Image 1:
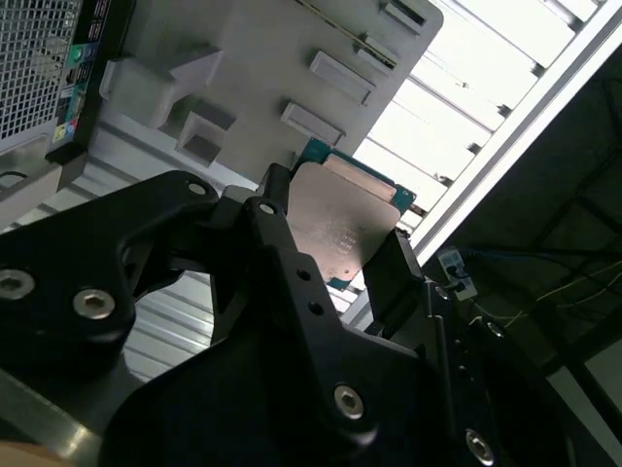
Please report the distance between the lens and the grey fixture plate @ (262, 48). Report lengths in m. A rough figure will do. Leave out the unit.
0.32
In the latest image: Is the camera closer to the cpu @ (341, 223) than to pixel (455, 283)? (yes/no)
yes
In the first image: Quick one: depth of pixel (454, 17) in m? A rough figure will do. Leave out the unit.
0.31
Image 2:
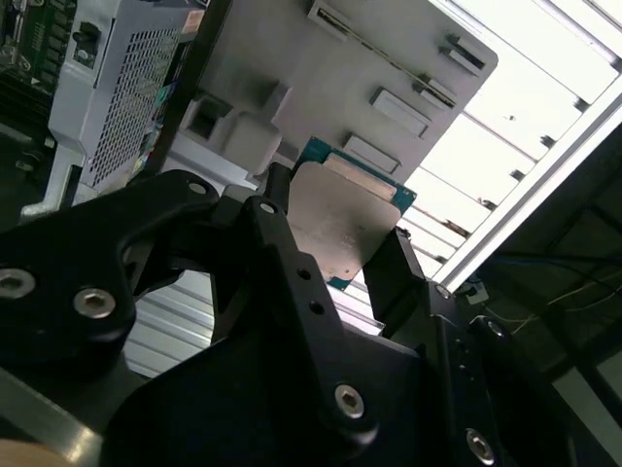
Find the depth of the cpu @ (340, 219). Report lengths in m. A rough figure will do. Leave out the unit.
0.14
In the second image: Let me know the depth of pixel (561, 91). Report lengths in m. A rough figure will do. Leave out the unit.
0.34
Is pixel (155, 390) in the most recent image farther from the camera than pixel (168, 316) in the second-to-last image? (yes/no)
no
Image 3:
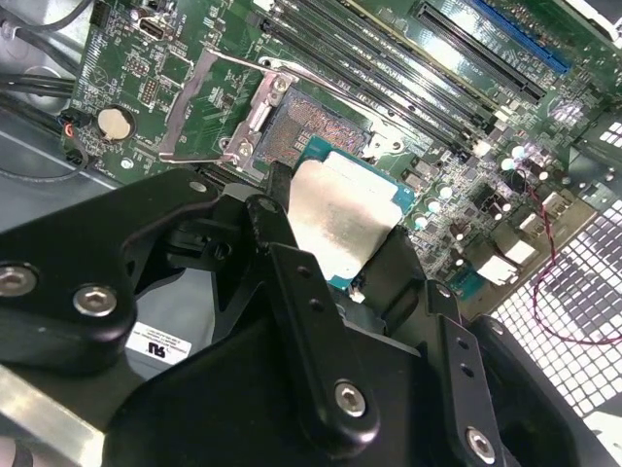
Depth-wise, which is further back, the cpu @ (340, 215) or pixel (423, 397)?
cpu @ (340, 215)
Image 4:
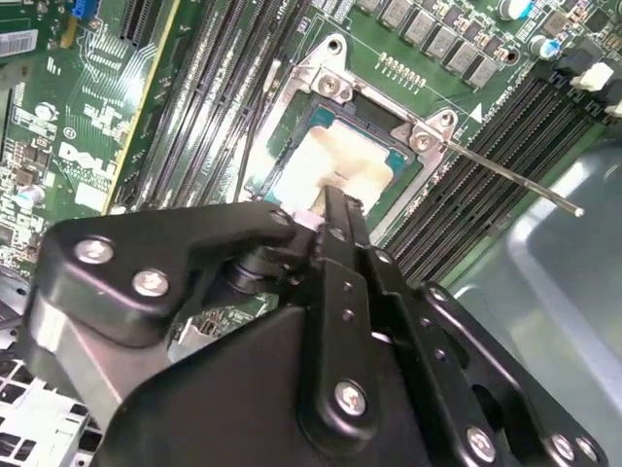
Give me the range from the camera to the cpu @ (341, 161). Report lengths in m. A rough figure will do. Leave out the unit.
0.17
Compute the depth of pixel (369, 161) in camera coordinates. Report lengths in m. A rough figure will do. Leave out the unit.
0.17
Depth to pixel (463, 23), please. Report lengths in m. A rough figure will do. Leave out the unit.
0.14
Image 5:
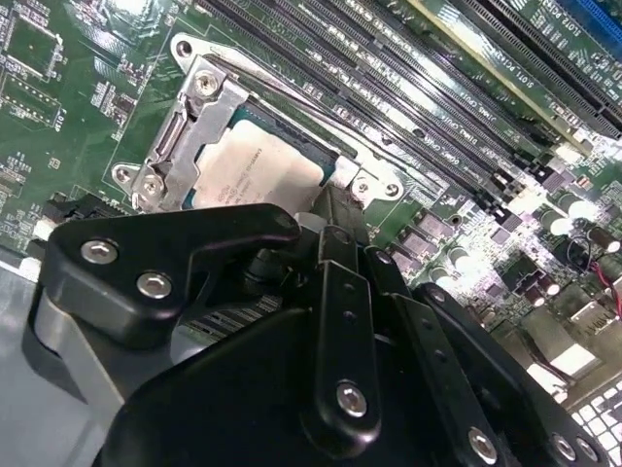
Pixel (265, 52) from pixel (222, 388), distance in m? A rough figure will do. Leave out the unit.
0.11
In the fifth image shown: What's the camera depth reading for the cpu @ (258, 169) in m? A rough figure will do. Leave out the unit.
0.15
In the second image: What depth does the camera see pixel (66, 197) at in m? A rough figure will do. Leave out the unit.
0.24
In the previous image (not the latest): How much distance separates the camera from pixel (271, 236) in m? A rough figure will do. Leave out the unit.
0.10
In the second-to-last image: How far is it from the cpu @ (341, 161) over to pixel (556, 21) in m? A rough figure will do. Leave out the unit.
0.10
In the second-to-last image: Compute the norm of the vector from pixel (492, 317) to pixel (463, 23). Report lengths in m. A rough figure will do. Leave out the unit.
0.13
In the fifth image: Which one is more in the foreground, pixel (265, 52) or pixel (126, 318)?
pixel (126, 318)
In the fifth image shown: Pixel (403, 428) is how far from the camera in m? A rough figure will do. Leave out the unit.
0.07
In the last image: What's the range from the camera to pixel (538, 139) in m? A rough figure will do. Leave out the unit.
0.14
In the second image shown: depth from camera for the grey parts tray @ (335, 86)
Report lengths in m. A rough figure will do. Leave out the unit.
0.34
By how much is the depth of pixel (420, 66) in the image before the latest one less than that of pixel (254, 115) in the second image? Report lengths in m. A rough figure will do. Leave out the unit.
0.08
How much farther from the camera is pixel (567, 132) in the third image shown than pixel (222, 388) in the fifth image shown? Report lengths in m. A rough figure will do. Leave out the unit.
0.18
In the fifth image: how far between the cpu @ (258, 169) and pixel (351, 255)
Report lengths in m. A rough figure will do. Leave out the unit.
0.05
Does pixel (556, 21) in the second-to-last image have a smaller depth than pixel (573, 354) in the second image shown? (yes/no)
yes
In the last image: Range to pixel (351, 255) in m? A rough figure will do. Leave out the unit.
0.12
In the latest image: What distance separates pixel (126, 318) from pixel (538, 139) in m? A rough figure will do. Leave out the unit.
0.14
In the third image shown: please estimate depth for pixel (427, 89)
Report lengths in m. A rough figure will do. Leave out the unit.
0.23
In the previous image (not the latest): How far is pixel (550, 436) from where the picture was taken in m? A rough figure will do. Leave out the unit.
0.08
